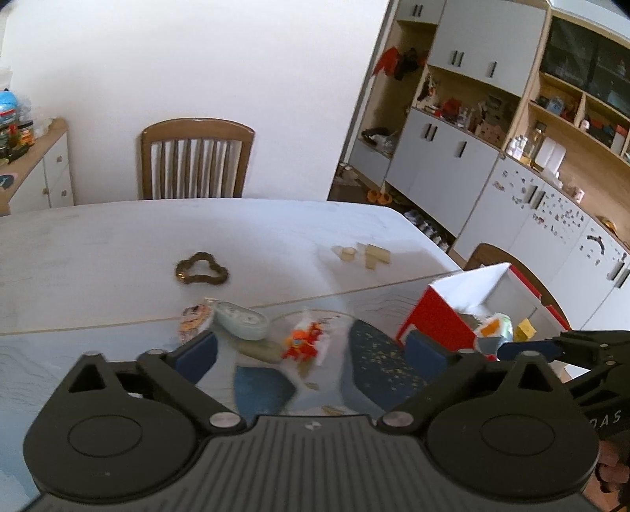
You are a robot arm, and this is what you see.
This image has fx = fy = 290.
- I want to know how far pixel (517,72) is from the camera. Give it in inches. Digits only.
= 55.6
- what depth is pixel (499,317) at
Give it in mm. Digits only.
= 335
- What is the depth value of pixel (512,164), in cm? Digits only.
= 166.8
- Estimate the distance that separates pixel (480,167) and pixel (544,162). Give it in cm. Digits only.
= 55.8
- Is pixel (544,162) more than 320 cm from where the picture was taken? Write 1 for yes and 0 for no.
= 0
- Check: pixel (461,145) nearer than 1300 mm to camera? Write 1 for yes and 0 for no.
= 0
